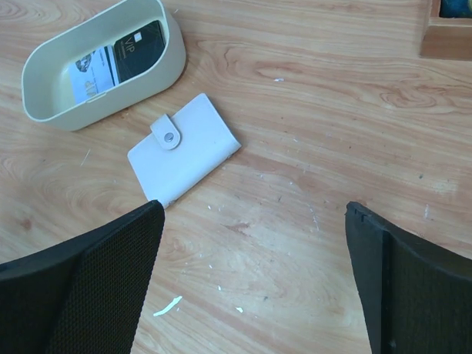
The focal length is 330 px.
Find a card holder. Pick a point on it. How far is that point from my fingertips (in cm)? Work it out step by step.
Where the fingertips would meet: at (253, 211), depth ≈ 14.9 cm
Card holder: at (189, 144), depth ≈ 32.1 cm
Forward = object depth - fingertip depth = 32.1 - 14.9 = 17.2 cm
Right of the fingertips ≈ -6.9 cm
Down from the fingertips ≈ -4.2 cm
Straight-line distance = sqrt(forward^2 + right^2 + down^2) = sqrt(17.2^2 + (-6.9)^2 + (-4.2)^2) = 19.0 cm
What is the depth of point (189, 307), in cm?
30.2
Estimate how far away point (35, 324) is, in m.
0.07
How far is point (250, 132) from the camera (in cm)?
32.6
